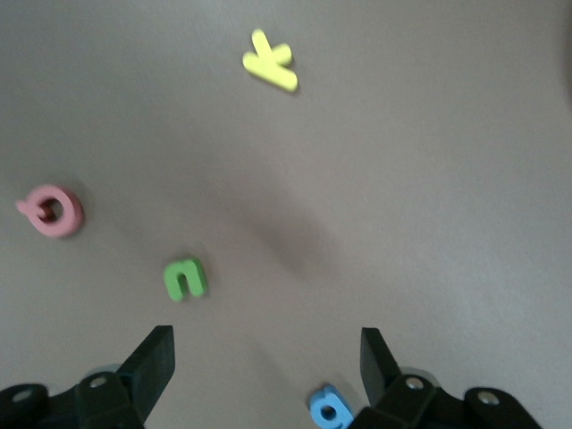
Q1. I'm about to grab the green letter near (184,278). How wide is it?
A) 56mm B) 25mm C) 38mm
A1. B

Q2. I'm about to grab the pink letter near (53,210). How wide is it?
A) 24mm B) 16mm C) 10mm D) 36mm
A2. D

Q3. Depth of the pink letter near (53,210) from the viewer?
A) 226mm B) 384mm C) 133mm
A3. A

